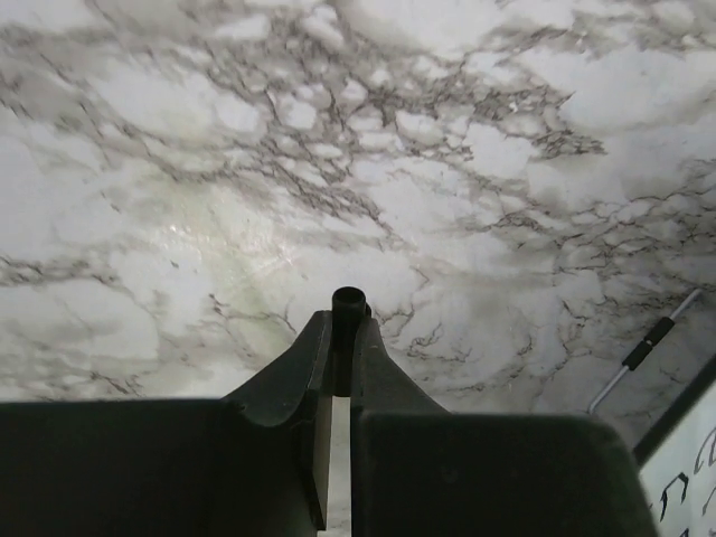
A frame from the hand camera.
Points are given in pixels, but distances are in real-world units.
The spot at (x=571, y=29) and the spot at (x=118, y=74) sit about 358 millimetres from each other.
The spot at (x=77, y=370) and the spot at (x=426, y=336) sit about 244 millimetres from each other.
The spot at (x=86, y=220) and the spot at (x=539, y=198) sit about 338 millimetres from each other.
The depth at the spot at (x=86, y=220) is 293 millimetres.
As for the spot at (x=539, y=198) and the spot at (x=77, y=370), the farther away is the spot at (x=539, y=198).
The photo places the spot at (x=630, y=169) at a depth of 373 millimetres.
